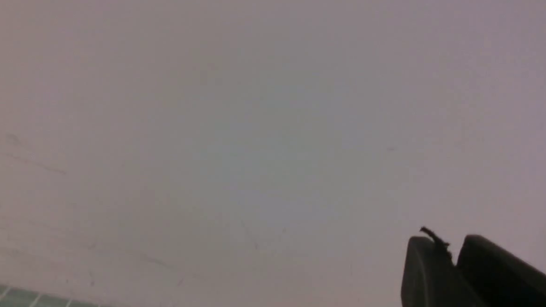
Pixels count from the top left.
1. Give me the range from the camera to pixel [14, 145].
Approximately 555 millimeters.
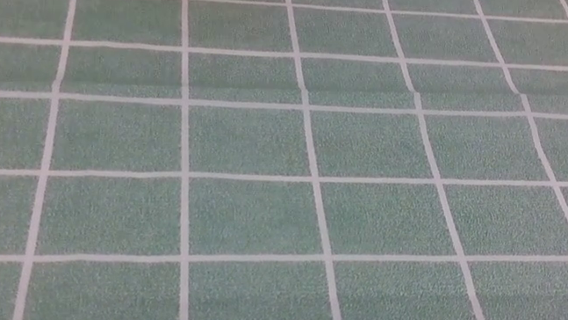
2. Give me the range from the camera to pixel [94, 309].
Approximately 238 millimeters.
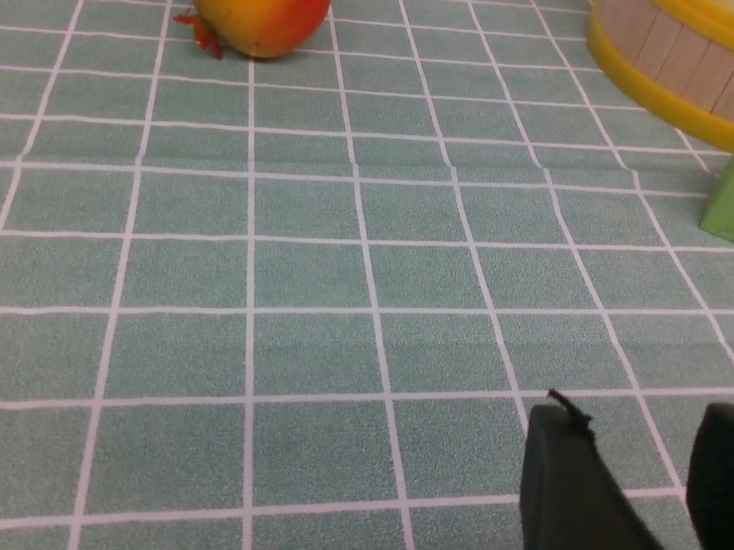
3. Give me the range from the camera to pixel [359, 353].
Approximately 250 millimeters.
